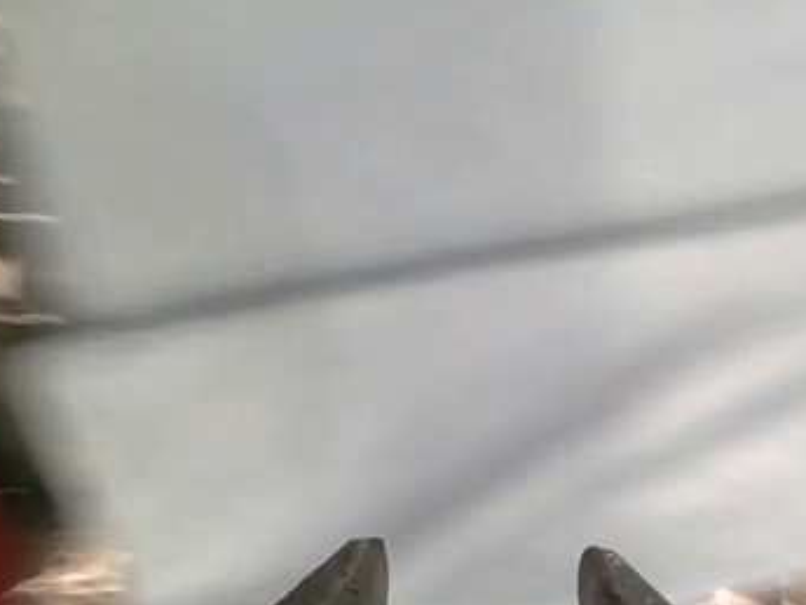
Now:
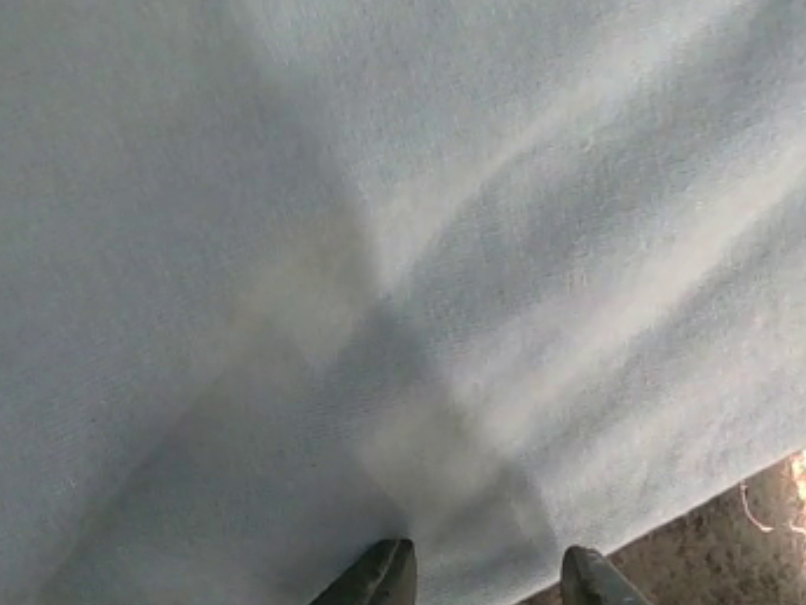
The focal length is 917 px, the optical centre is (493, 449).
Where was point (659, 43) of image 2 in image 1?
out of view
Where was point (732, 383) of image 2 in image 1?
out of view
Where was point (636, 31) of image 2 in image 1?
out of view
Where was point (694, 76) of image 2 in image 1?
out of view
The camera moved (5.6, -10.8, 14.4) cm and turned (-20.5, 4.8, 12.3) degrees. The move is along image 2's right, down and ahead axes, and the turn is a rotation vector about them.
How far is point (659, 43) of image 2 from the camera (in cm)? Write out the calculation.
In image 1: out of view, so can't triangulate
Depth ≈ 12.2 cm
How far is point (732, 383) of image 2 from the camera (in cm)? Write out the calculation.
In image 1: out of view, so can't triangulate
Depth ≈ 15.8 cm
